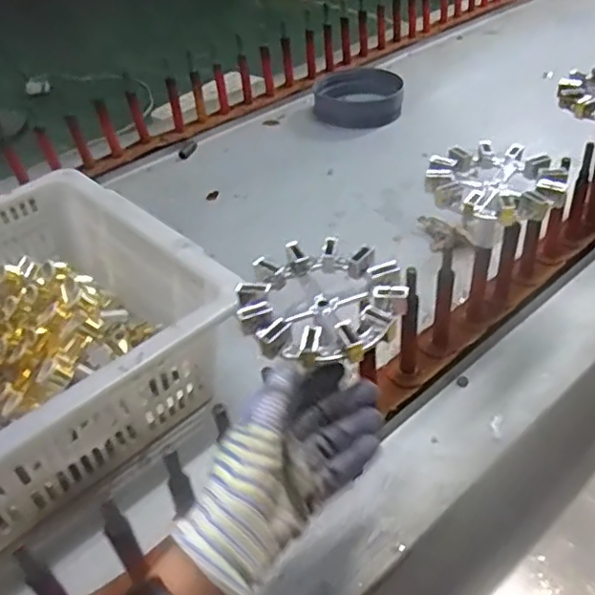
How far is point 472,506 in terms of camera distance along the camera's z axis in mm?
683

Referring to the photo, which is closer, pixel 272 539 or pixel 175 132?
pixel 272 539

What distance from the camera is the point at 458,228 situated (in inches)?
31.67

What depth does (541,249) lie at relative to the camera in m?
0.740

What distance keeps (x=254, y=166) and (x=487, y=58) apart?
568 millimetres

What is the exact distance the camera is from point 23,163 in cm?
98.3

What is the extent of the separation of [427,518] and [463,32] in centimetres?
113.9

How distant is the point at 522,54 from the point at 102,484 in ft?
3.633

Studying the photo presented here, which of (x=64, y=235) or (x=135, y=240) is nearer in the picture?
(x=135, y=240)

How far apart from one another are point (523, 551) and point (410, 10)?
1075 mm

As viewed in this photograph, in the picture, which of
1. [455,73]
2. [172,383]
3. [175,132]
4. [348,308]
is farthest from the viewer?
[455,73]

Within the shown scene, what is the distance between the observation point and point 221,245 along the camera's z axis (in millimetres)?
874

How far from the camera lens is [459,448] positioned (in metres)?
0.582

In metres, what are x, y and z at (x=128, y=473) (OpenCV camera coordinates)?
(-0.159, 0.165, 0.597)

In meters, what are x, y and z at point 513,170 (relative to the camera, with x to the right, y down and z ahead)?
(0.209, -0.123, 0.597)

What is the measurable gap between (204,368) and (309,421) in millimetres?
223

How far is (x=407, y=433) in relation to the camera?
0.603 meters

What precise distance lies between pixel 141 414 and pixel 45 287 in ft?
0.586

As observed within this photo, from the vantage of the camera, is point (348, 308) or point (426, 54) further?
point (426, 54)

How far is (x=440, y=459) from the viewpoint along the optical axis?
0.575 m

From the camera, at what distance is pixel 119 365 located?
520 mm

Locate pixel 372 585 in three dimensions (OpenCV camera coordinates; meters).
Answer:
(0.061, 0.232, 0.503)

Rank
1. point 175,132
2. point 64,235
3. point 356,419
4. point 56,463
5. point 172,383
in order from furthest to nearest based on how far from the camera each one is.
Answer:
point 175,132 → point 64,235 → point 172,383 → point 56,463 → point 356,419
